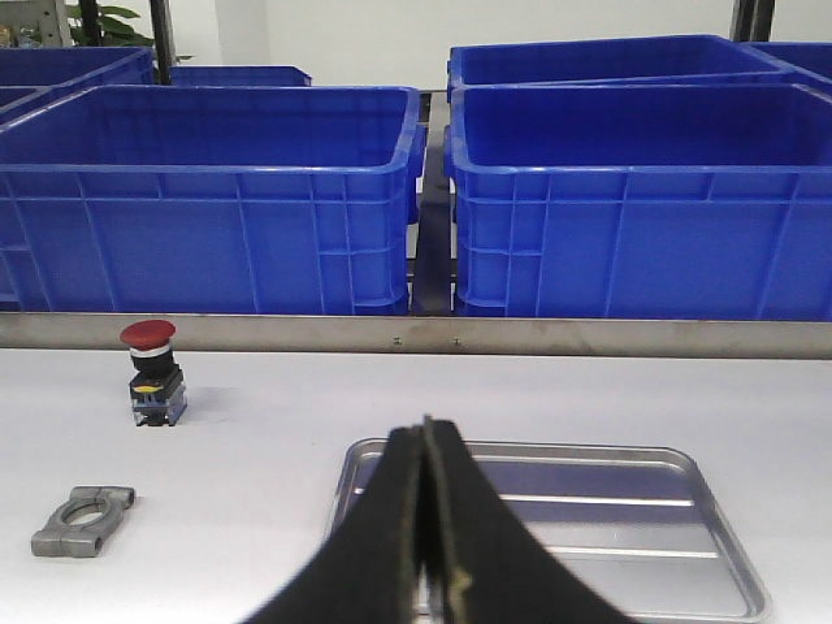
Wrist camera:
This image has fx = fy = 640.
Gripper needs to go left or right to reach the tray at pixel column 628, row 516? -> right
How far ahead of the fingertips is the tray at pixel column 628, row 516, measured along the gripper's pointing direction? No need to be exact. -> approximately 23 cm
